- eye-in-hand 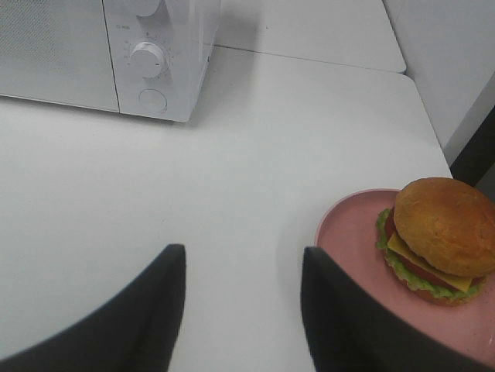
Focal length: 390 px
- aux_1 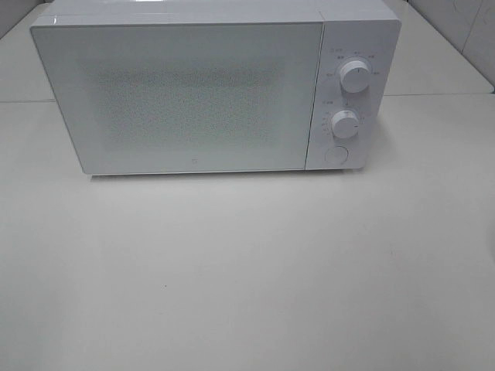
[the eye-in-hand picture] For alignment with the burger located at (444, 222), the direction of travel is right.
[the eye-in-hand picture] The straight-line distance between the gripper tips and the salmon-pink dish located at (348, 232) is 30.9 centimetres.
